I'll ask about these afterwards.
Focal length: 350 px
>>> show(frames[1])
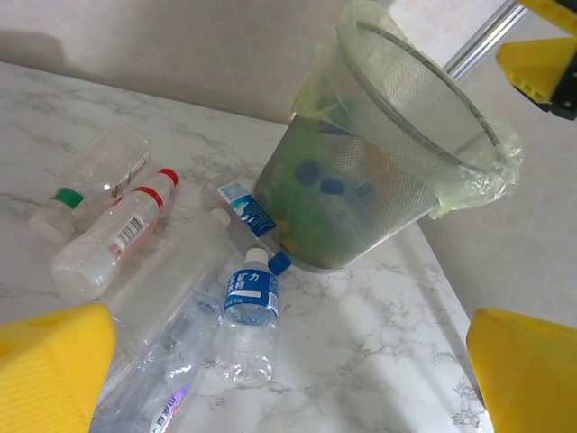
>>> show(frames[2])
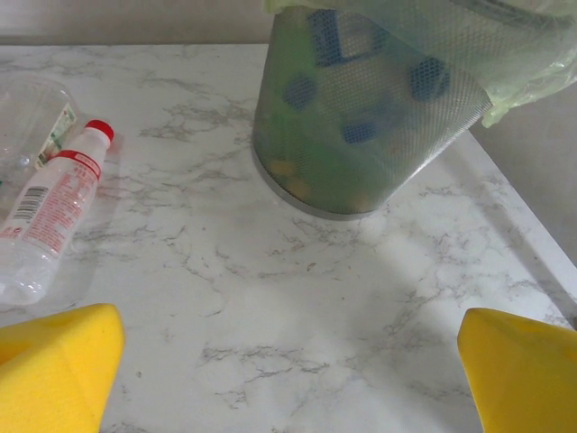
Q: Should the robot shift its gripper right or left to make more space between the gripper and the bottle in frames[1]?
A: Right
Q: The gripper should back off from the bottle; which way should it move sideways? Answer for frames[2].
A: Right
